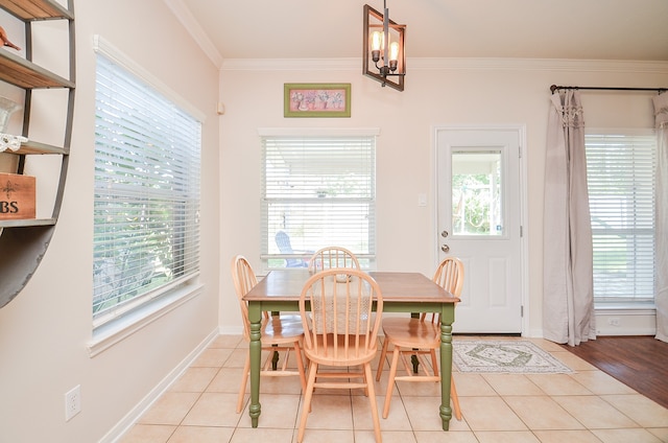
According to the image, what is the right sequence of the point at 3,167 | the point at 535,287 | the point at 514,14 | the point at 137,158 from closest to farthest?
the point at 3,167 < the point at 137,158 < the point at 514,14 < the point at 535,287

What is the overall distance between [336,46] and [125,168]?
2.10m

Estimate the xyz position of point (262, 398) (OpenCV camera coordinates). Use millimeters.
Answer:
(-468, 1159, 1971)

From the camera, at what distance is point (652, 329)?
3.05 m

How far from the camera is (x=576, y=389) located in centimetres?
211

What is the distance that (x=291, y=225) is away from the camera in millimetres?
3086

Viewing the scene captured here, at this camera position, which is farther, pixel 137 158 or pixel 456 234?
pixel 456 234

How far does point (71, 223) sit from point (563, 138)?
150 inches

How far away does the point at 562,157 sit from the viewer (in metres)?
2.90

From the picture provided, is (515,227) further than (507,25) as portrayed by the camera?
Yes

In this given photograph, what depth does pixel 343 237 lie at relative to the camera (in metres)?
3.09

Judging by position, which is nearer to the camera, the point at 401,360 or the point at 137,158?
the point at 137,158

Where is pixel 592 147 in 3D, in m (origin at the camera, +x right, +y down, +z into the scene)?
(2.62, -0.75, 3.05)

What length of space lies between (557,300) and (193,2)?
405cm

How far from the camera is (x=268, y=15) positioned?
238 cm

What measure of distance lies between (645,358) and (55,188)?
426 cm

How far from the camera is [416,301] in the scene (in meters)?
1.71

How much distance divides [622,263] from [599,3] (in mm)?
2427

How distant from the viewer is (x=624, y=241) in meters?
3.08

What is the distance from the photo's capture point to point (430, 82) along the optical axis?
3.06 meters

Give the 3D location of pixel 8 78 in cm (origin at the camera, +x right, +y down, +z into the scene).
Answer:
(-110, -48, 102)

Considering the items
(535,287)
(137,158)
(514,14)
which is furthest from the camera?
(535,287)

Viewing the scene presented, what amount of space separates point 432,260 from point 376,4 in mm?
2271
